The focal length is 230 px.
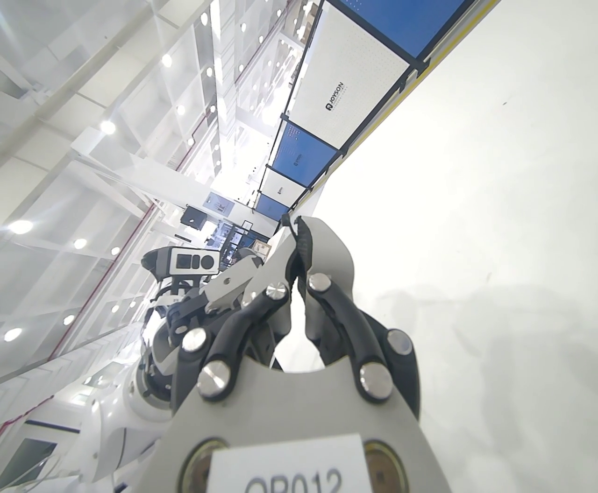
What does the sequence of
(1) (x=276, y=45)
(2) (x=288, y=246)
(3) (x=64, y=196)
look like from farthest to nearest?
(1) (x=276, y=45), (3) (x=64, y=196), (2) (x=288, y=246)

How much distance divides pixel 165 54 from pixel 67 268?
460.6cm

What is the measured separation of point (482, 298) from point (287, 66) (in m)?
7.29

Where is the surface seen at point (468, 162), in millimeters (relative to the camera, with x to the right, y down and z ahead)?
(166, -73, 214)

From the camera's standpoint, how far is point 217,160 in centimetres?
602.8

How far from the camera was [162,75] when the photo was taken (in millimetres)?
4346

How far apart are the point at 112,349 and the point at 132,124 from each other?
5184 mm

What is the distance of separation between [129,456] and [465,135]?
0.49m

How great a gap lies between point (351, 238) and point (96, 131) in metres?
5.10

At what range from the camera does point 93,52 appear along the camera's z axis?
3385mm

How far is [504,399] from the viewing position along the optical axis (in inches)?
4.55

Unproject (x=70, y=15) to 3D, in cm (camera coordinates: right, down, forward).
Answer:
(-336.4, -314.6, 290.5)

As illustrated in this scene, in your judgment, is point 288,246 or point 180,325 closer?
point 288,246

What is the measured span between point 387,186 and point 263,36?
7.45 metres

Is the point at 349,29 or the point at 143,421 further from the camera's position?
the point at 349,29

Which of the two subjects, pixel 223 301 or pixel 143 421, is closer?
pixel 223 301

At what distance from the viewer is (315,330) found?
0.09 metres

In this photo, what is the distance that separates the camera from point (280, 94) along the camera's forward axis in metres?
5.80

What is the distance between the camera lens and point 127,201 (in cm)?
467.7

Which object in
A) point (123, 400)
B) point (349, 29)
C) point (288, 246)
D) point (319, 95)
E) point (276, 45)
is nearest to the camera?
point (288, 246)

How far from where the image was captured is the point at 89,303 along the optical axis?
4602mm

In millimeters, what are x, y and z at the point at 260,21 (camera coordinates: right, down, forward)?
(-1122, -5518, 5428)

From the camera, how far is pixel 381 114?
240.6cm
